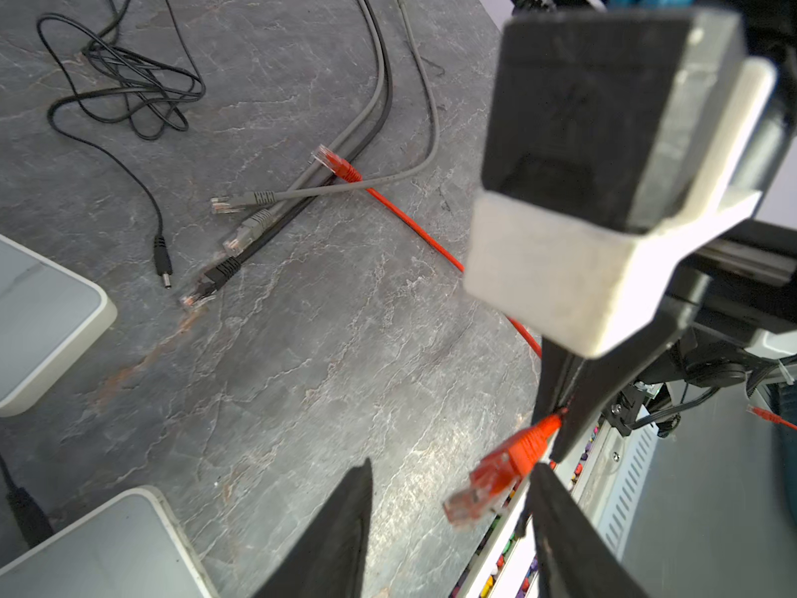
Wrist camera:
Prompt: If a sonar at the camera pinged, whose echo would come back first, the black power lead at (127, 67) or the orange plug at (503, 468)?
Response: the orange plug

Prompt: From the camera's perspective, should a hand pushing the black power lead sideways toward the gripper start on its left or right side?
Response: left

Prompt: Suppose you stand behind the camera facing the same way. Which shoulder, left or right, is the black power lead closer to?
Response: left

Prompt: By the rule that equal-sized things look smaller with distance, which of two equal-sized objects at these positions would seem smallest, the orange plug or the black power lead?
Response: the black power lead

